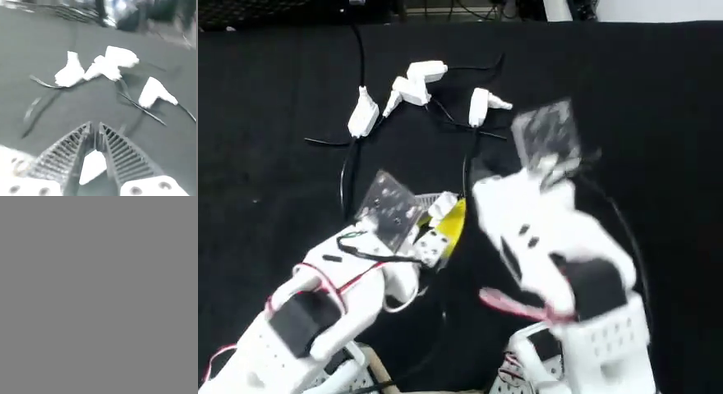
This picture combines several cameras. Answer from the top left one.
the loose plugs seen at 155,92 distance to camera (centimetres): 34
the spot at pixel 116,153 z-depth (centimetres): 9
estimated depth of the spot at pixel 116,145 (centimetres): 10
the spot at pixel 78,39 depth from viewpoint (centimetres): 44
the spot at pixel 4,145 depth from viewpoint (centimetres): 31
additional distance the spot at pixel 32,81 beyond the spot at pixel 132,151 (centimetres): 29
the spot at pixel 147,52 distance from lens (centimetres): 40
